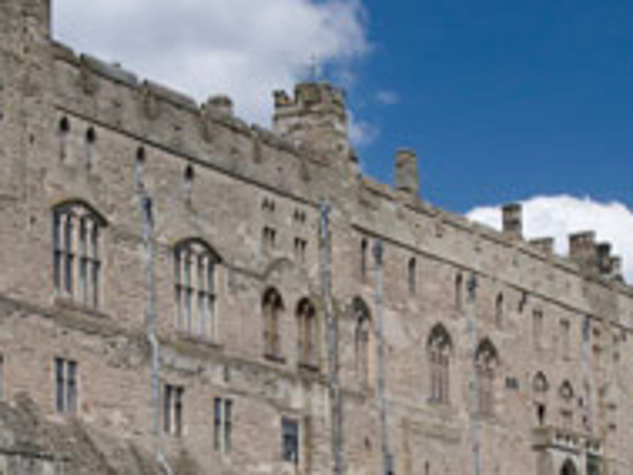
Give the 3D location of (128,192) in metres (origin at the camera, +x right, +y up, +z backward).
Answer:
(-4.92, 1.18, -66.51)

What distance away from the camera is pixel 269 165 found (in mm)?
73592

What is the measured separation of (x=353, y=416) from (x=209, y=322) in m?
7.85

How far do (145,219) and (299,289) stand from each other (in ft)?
27.3

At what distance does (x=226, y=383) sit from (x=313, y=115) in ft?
41.8

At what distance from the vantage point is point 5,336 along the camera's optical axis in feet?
196

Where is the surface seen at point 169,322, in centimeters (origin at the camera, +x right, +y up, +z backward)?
(-392, -227, -6729)

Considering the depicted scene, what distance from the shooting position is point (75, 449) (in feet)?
195

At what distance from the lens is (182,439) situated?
66075mm

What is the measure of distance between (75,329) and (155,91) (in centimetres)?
870

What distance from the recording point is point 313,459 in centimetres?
7240

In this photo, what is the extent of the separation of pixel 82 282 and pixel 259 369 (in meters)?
8.30

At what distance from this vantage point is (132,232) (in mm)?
66354

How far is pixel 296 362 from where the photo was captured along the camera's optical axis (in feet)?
241

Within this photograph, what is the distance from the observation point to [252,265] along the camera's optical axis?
7174 cm

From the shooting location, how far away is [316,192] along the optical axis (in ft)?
249

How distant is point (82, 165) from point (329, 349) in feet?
42.7

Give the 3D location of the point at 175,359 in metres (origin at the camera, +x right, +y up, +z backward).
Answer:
(-3.71, -3.22, -66.64)
